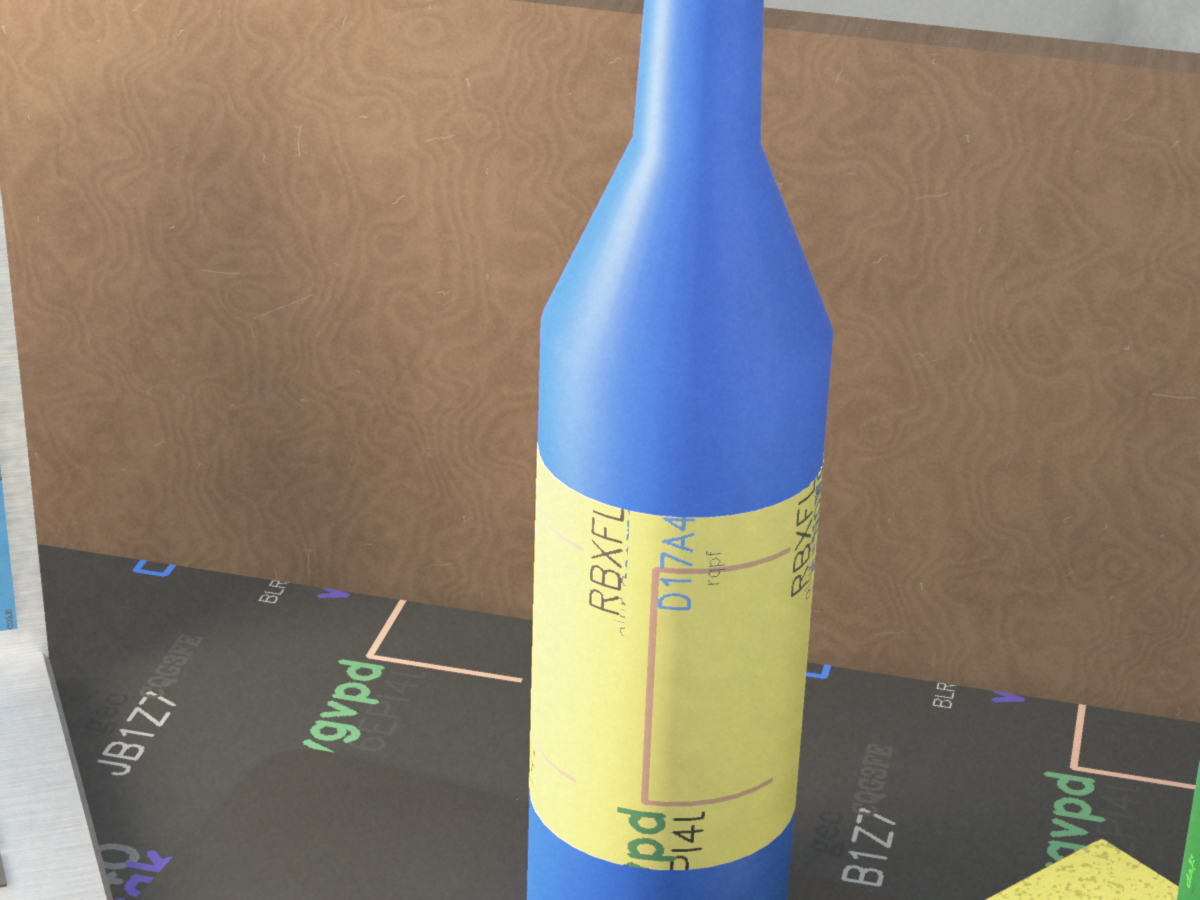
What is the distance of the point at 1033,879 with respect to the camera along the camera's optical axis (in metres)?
0.730

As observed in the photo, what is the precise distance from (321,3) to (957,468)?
26.1 cm

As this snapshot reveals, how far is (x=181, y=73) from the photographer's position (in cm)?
87.7

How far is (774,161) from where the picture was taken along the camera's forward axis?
0.841m

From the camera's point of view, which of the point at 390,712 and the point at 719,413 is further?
the point at 390,712

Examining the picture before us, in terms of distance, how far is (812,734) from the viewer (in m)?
0.849

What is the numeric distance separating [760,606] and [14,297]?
36.9 cm

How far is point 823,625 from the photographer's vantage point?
91.4 centimetres

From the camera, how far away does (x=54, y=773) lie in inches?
31.11

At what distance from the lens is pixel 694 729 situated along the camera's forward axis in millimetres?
690

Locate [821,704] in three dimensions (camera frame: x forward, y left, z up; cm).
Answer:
(86.4, -7.3, -8.4)

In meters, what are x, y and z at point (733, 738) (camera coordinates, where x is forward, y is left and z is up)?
(0.696, -0.036, -0.077)

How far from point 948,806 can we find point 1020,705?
0.067 metres

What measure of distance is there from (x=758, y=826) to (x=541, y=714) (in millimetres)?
67

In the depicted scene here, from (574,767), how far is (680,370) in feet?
0.415

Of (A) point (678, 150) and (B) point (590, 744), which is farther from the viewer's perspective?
(B) point (590, 744)

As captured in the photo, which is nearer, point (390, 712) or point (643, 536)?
point (643, 536)

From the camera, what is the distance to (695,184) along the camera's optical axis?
640 millimetres

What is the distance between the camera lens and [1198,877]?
23.93 inches

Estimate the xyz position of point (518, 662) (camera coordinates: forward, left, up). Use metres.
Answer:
(0.881, 0.028, -0.072)

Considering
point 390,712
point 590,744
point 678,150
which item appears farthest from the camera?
point 390,712

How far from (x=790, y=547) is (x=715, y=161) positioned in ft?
0.348

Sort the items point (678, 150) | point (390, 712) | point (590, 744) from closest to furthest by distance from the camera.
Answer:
point (678, 150) < point (590, 744) < point (390, 712)
